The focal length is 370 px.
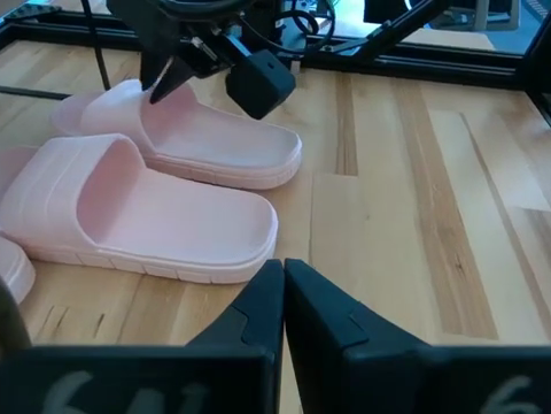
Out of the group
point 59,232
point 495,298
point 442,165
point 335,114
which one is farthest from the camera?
point 335,114

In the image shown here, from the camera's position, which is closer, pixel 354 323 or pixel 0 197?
pixel 354 323

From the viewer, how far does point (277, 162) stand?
0.342 metres

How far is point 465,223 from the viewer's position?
338 millimetres

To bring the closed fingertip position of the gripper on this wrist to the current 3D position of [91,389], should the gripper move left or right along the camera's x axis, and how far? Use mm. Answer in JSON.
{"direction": "left", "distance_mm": 20}

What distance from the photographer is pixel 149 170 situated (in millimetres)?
325

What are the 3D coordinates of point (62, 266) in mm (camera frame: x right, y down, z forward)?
(-163, 45, 273)

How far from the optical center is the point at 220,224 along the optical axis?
0.292 metres

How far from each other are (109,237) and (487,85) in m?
0.517

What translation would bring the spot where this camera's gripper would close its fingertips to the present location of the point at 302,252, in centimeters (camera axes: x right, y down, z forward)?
(1.8, 1.6, 19.0)

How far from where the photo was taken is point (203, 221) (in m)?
0.294

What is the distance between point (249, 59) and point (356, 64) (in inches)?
11.76

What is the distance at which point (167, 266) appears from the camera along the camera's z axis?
0.261m

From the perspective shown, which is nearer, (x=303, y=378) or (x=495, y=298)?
(x=303, y=378)

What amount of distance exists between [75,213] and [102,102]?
0.415 feet

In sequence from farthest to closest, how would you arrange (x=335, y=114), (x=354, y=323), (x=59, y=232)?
(x=335, y=114), (x=59, y=232), (x=354, y=323)

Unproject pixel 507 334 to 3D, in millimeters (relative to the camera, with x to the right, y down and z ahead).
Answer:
(161, 88, 265)

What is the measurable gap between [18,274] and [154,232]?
0.308 feet

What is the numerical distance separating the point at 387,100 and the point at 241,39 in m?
0.203

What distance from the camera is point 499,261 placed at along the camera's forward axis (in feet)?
1.018

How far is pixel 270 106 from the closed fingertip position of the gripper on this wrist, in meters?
0.183

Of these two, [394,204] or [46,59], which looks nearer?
[394,204]

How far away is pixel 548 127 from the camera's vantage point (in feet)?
1.520

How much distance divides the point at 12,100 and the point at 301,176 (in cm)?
35.4

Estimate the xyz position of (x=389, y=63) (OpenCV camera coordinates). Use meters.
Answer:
(0.155, -0.195, 0.517)

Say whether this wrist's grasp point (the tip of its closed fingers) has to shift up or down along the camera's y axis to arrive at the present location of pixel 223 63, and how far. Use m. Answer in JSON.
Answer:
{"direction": "up", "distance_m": 0.128}

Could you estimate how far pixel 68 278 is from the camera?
0.265m
